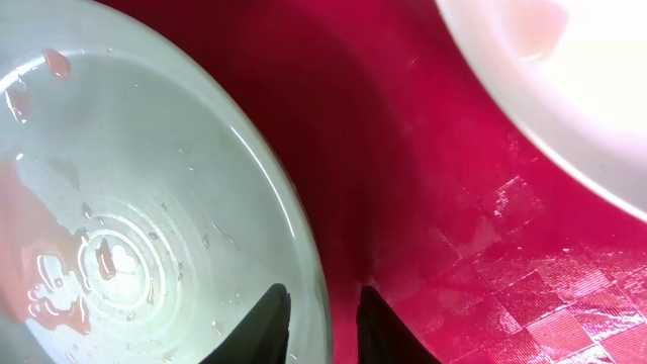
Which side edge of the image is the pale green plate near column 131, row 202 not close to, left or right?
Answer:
right
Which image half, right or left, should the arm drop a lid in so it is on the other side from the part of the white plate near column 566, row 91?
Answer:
left
